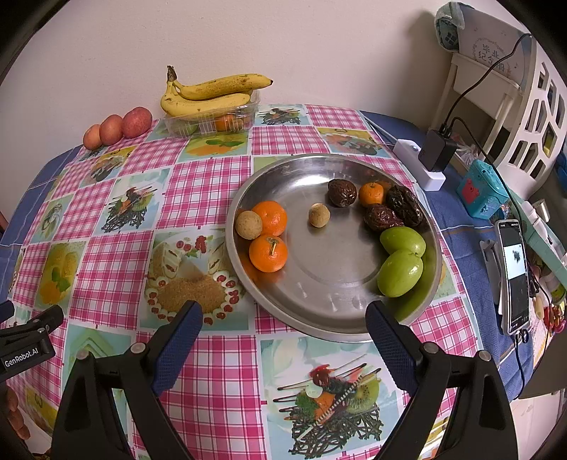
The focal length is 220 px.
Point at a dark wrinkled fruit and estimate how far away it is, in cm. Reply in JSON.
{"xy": [343, 192], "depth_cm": 24.6}
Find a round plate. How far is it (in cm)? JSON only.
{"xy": [323, 289], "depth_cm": 20.6}
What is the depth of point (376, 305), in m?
0.094
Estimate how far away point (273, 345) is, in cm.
17.4
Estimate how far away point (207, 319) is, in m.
0.184
